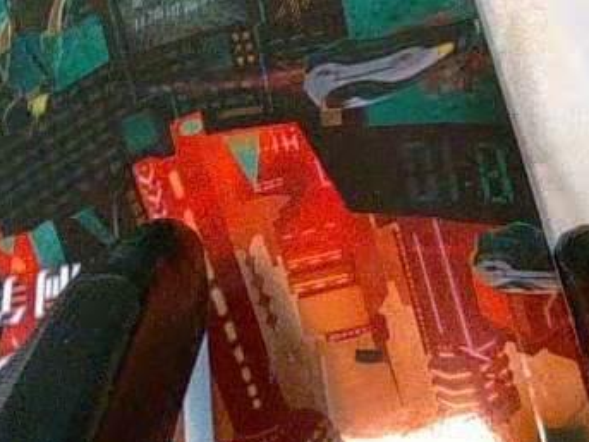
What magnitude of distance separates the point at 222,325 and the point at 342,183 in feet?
0.099

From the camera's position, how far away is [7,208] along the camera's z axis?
5.41 inches

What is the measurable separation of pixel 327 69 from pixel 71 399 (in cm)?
7.9

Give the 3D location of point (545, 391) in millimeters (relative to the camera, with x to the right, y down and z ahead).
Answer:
(34, 23, 96)

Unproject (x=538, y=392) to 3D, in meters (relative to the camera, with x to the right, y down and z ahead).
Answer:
(0.033, 0.023, 0.096)

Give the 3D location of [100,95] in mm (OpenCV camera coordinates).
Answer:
(-38, -25, 141)

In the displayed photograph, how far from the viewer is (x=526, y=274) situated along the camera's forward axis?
103 mm

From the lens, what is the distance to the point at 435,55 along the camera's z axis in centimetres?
12.1

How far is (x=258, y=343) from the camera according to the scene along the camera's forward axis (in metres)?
0.111

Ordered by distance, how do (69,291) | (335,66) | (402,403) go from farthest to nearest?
(335,66) > (402,403) > (69,291)

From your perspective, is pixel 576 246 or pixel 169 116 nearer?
pixel 576 246

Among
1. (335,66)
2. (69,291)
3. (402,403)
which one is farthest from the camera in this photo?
(335,66)

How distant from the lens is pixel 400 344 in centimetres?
10.4

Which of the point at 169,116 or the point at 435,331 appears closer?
the point at 435,331

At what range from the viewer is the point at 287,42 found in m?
0.131

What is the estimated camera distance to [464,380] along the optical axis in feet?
0.327

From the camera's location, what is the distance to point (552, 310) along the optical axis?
0.100 m

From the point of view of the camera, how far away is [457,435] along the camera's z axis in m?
0.097

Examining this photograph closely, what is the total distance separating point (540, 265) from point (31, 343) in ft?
0.229

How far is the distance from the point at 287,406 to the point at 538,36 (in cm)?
7.3

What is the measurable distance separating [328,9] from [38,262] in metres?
0.071

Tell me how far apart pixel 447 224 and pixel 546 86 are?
2.9cm
